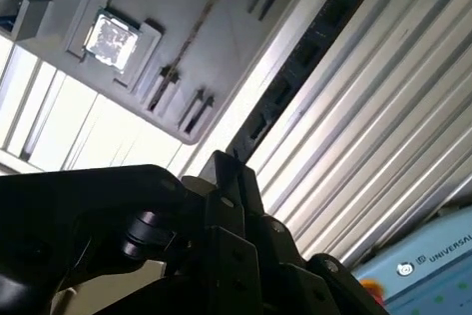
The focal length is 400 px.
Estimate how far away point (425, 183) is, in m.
0.388
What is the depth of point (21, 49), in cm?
33.2
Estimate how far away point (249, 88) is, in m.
0.346
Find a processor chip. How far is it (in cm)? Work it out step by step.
Pixel: (112, 39)
Edges: (91, 30), (133, 51)
Size in the image = √((133 - 91)² + (51 - 30)²) = 47 px
Actual size ≈ 3.6 cm
Distance = focal length · actual size / size in the image = 400 · 3.6 / 47 = 30.6 cm
